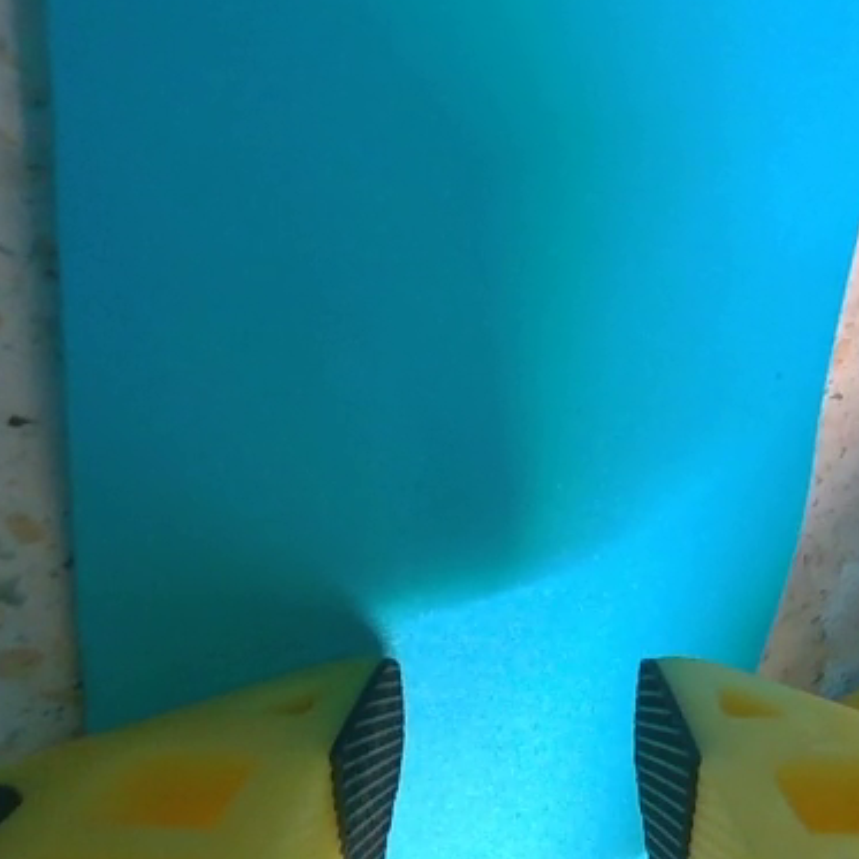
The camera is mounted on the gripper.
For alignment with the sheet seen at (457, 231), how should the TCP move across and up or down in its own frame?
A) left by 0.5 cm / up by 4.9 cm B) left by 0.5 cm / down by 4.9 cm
A)
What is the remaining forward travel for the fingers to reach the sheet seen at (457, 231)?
0.5 cm
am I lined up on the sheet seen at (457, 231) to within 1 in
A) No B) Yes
A)
